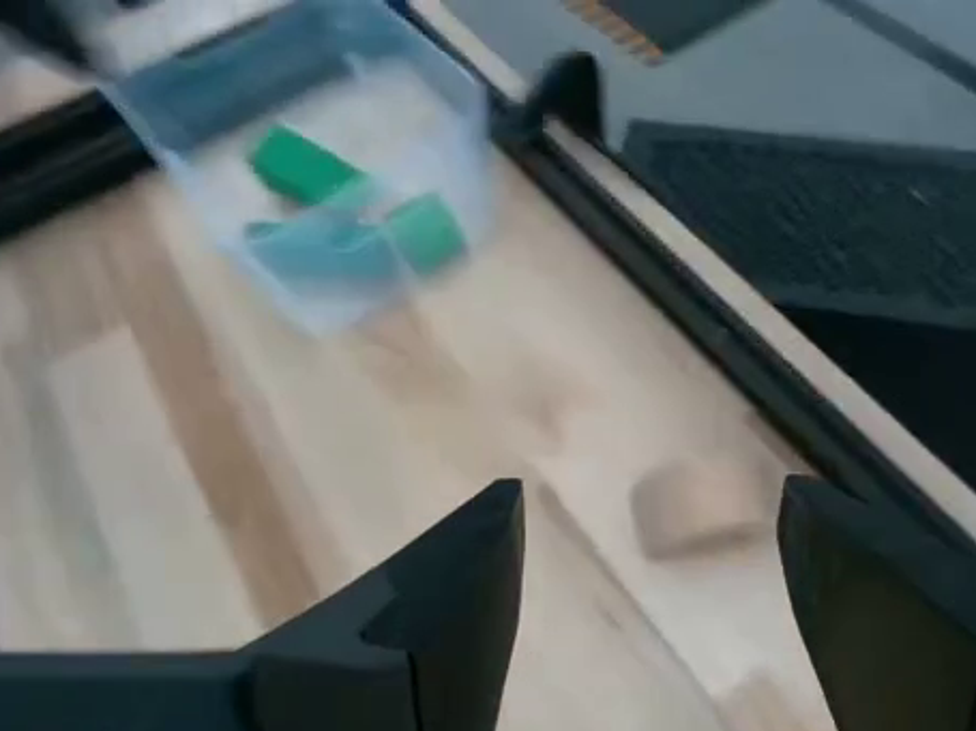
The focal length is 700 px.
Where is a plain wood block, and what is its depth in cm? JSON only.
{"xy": [689, 509], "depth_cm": 29.2}
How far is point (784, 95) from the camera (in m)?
1.615
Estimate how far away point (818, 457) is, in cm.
29.4
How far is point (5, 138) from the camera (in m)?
0.410
